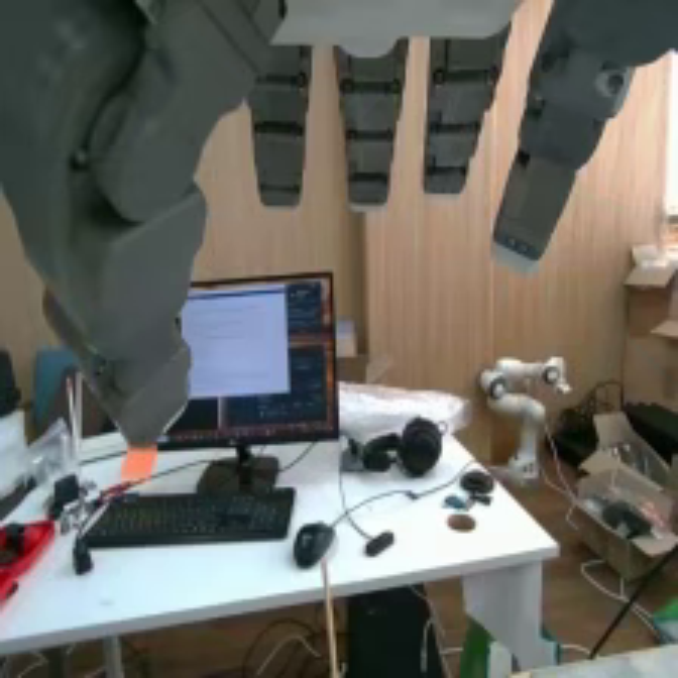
I want to know how far pixel 416,276 is from the camera. (in meters) Around 2.64 m.
Tell me the distance from the viewpoint to pixel 249,225. (in meters) Maybe 2.66 m.
Guess how far pixel 479,319 is from the lens. (in meters) 2.75 m.
